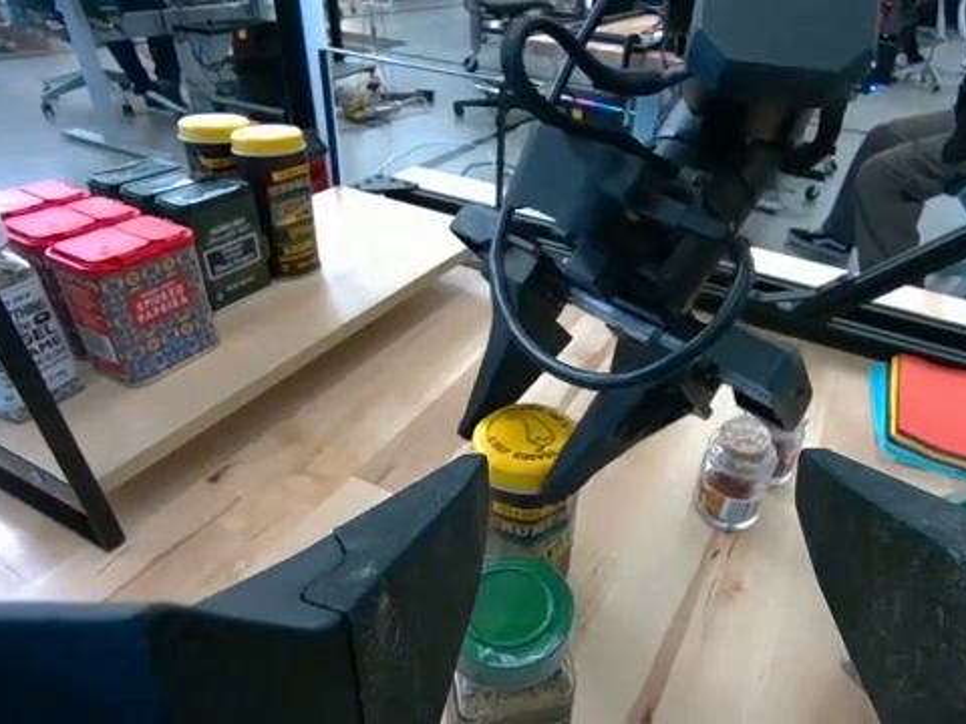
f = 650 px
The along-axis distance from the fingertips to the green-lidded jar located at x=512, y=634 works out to 7 centimeters.
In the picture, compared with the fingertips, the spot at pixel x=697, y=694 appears lower.
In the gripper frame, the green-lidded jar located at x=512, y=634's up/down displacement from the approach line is 10 centimeters down.
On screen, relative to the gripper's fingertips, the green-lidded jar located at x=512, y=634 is lower.
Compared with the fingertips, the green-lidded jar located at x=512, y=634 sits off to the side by 3 centimeters left.
